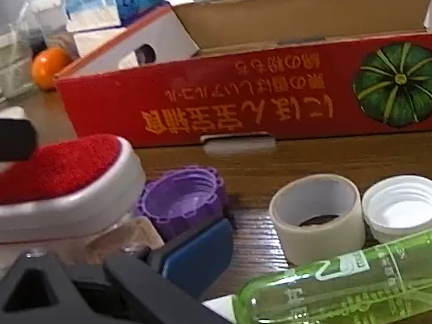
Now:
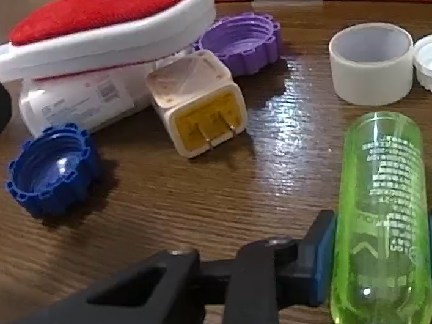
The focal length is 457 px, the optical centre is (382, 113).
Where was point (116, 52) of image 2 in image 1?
[47, 227]
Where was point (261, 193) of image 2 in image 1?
out of view
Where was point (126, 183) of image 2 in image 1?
out of view
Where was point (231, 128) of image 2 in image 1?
hidden
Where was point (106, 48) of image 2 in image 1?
[37, 223]
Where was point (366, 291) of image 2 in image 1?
out of view
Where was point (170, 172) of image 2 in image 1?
out of view
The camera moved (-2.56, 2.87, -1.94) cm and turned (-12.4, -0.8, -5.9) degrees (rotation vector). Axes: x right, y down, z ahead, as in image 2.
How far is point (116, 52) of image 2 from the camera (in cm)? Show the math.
Match in image 1: (47, 227)
Lens distortion: too large to triangulate
Depth by eye ≈ 18.3 cm
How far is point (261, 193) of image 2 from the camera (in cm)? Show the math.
Match in image 1: out of view, so can't triangulate
Depth by eye ≈ 19.4 cm
